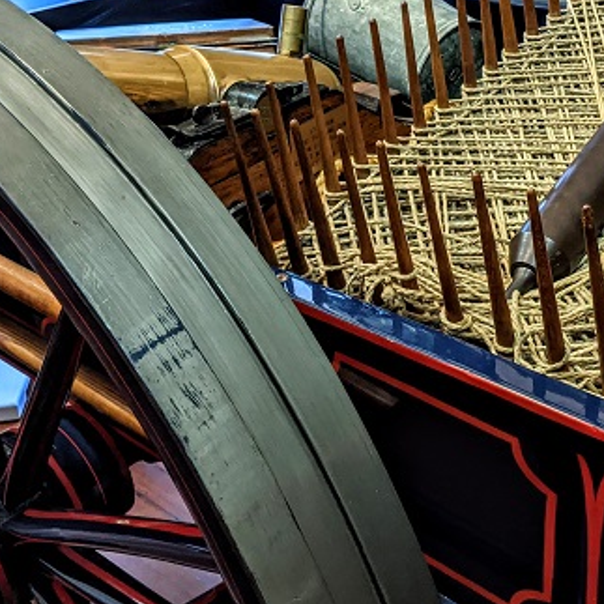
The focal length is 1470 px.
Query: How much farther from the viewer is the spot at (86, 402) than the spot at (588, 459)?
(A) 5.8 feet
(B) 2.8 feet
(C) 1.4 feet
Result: (C) 1.4 feet
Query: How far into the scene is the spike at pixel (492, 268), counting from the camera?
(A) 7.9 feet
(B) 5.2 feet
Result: (B) 5.2 feet
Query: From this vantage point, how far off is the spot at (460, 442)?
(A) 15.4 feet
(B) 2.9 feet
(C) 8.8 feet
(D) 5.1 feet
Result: (D) 5.1 feet
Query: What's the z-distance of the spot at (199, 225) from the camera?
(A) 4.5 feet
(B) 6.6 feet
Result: (A) 4.5 feet
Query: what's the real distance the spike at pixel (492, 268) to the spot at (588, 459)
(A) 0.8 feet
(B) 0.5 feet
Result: (A) 0.8 feet
